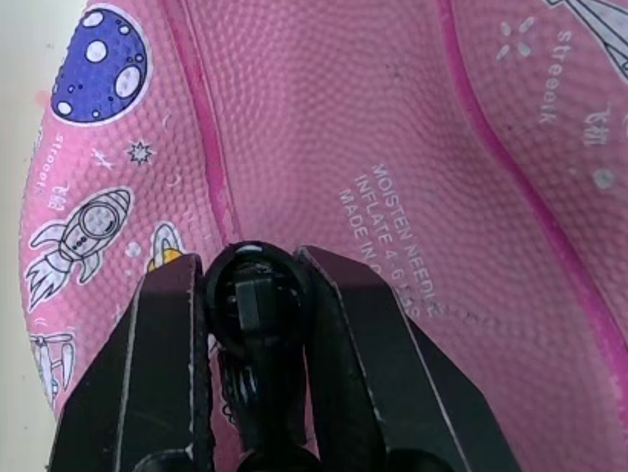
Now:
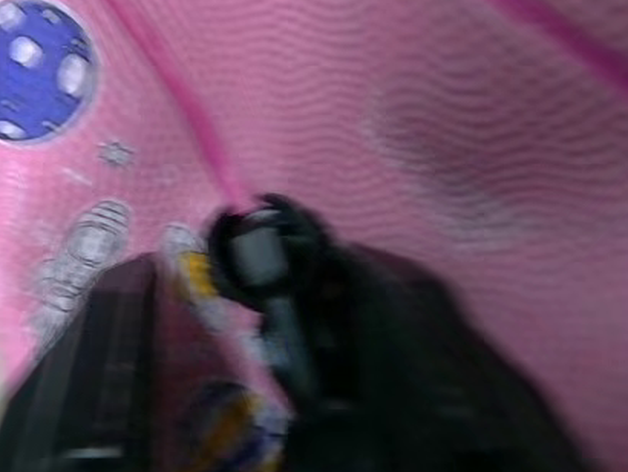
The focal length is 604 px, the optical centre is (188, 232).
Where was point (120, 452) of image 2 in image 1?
on the gripper
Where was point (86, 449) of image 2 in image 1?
on the gripper
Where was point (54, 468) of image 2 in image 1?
on the gripper
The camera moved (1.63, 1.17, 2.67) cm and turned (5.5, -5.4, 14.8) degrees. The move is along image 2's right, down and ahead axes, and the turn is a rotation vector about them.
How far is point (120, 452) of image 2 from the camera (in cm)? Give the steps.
Same point in image 1: it moves with the camera, so can't triangulate
Depth by eye ≈ 6.1 cm
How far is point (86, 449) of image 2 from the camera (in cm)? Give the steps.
Same point in image 1: it moves with the camera, so can't triangulate
Depth by eye ≈ 6.1 cm
